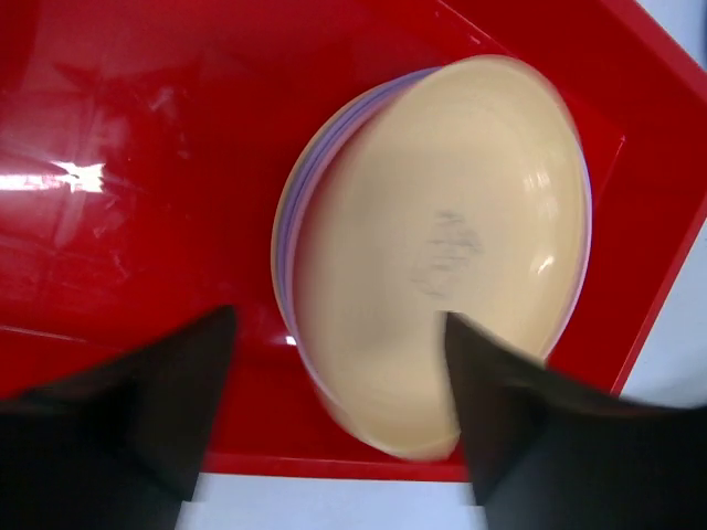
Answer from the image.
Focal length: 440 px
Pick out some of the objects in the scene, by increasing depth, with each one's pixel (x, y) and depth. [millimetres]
red plastic bin: [148, 148], 222 mm
cream plastic bowl: [467, 193], 231 mm

